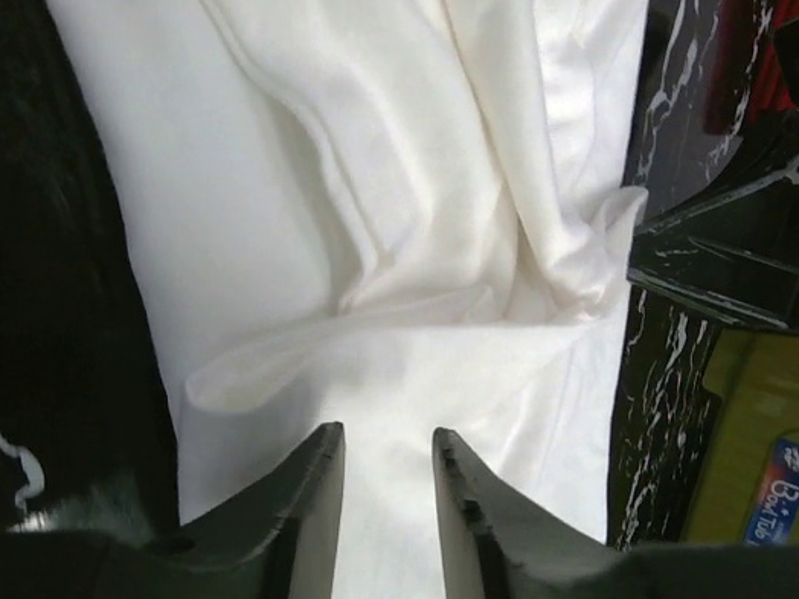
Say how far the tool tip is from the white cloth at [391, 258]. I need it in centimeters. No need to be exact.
5

